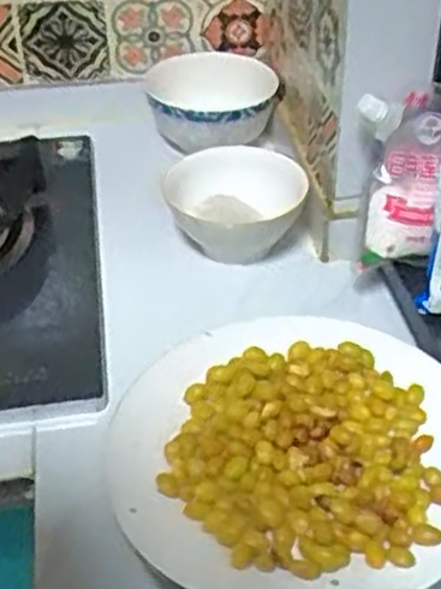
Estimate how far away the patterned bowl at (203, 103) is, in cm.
96.1
